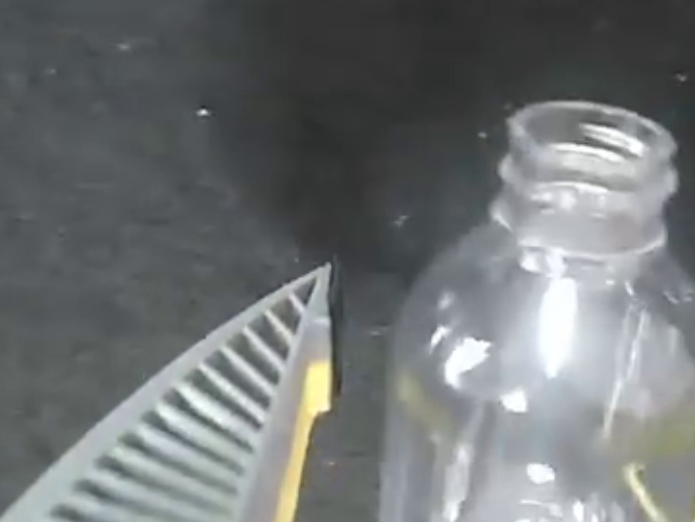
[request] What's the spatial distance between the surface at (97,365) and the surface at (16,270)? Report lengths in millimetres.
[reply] 20
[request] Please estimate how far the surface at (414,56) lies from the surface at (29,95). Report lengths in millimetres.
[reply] 54
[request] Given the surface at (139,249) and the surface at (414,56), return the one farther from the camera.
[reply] surface at (139,249)
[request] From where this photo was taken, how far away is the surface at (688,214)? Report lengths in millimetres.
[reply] 122
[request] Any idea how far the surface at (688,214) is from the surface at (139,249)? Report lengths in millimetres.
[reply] 81
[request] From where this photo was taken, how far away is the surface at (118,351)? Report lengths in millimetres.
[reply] 145
